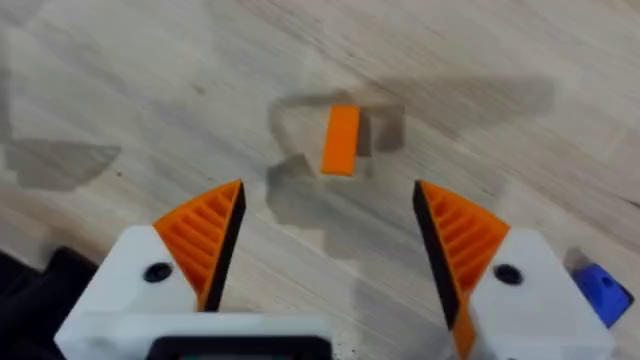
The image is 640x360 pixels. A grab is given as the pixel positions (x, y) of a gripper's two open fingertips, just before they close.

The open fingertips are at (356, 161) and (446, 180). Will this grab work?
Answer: No

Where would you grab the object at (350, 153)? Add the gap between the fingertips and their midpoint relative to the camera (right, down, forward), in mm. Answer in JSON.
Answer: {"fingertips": [[311, 133], [373, 140]], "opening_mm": 42, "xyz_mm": [12, -25, 246]}

